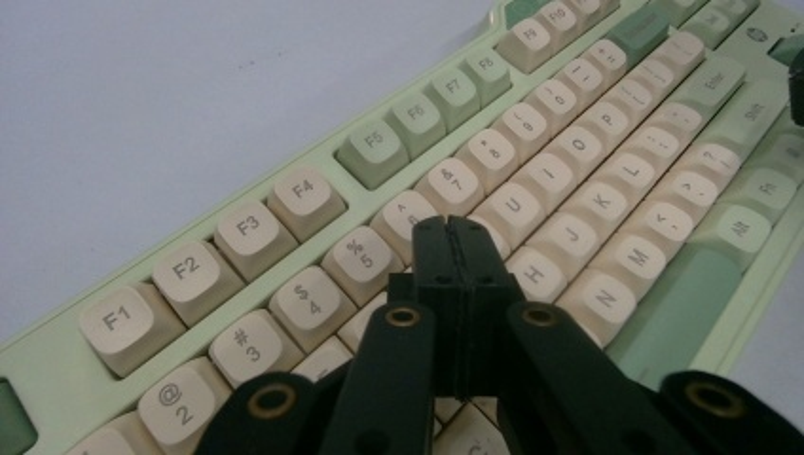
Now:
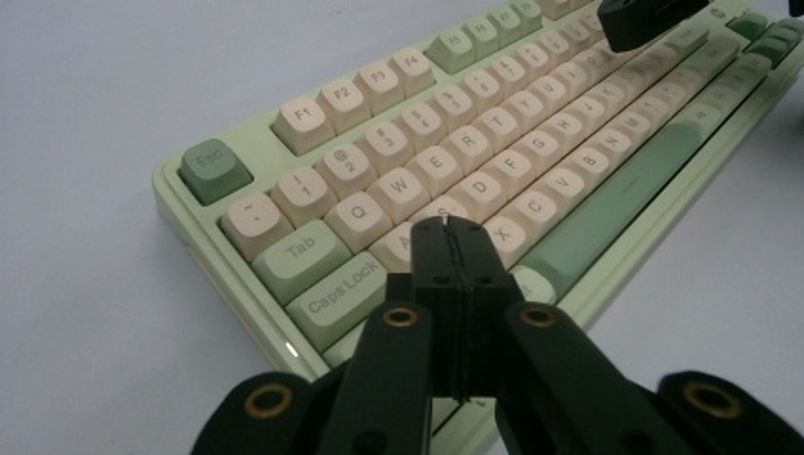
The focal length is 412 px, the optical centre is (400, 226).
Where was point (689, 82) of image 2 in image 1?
[721, 169]
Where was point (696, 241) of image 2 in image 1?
hidden
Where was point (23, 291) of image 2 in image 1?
out of view
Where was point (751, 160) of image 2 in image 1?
out of view
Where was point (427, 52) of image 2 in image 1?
[339, 154]
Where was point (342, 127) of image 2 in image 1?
[192, 318]
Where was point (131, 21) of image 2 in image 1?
out of view
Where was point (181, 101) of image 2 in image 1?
[18, 229]
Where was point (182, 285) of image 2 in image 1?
out of view
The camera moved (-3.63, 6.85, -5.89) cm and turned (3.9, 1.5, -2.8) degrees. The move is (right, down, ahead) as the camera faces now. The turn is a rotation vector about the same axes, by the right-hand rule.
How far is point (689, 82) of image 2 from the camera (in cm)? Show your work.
Match in image 1: (721, 169)
Lens distortion: small
Corrected for the turn = (721, 169) rotated by (-3.9, -1.5, 2.8) degrees = (704, 213)
Disparity in y = 213 - 82 = 131 px
Pixels from centre = 213 - 226 = -13 px
Depth = (focal length × move down - pixels from centre × move ahead) / disparity = (412 × 6.85 - (-13) × (-5.89)) / 131 = (2822.2 - 76.57) / 131 = 2745.63 / 131 = 21.0 cm
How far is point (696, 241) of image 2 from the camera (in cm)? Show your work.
Match in image 1: hidden, so can't triangulate
Depth ≈ 18.5 cm
